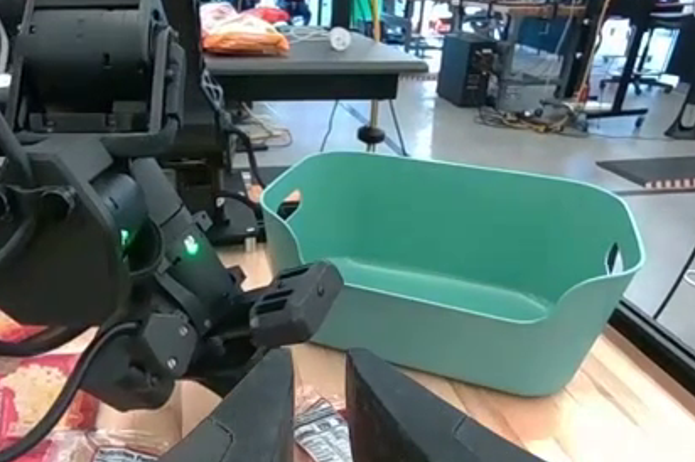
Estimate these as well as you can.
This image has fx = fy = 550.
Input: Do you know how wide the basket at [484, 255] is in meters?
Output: About 0.242 m.
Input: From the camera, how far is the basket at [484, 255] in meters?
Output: About 0.527 m.
